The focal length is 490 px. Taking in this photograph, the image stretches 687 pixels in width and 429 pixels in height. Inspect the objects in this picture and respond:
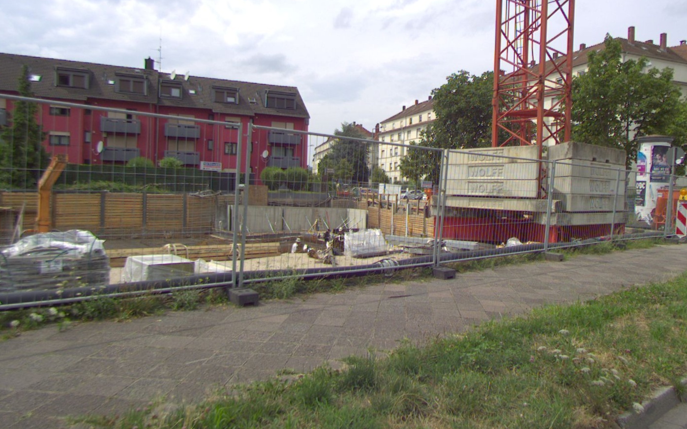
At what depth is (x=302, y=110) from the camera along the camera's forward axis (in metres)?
58.0

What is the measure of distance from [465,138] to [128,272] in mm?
29906

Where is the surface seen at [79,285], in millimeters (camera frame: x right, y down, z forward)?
(-3190, 825, 6128)

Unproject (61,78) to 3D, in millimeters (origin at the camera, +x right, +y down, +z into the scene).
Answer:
(-29633, -13835, 52666)

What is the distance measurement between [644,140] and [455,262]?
1893 centimetres

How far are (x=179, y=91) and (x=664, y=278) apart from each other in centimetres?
5333

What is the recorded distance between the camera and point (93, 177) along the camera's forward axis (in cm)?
3978

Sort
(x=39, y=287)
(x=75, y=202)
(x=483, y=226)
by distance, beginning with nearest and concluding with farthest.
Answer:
(x=39, y=287)
(x=483, y=226)
(x=75, y=202)

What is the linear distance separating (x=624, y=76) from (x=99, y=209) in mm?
34694

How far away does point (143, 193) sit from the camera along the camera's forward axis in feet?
126

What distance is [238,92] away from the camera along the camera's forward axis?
183 ft

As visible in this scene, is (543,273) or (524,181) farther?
(524,181)

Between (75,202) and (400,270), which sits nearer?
(400,270)

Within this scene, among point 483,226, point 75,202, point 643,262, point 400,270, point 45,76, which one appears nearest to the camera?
point 400,270

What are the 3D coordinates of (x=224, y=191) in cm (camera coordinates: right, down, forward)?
(-1053, -196, 4387)

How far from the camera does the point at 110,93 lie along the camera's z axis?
163 feet

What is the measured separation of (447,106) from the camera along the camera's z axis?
34769 millimetres

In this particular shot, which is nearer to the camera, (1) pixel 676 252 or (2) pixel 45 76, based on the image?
(1) pixel 676 252

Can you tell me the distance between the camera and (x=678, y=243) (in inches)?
517

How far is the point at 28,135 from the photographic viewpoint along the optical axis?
35.1 m

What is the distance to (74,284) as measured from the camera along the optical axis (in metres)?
6.11

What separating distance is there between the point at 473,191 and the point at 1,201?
3143 centimetres

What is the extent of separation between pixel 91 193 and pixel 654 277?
3683cm
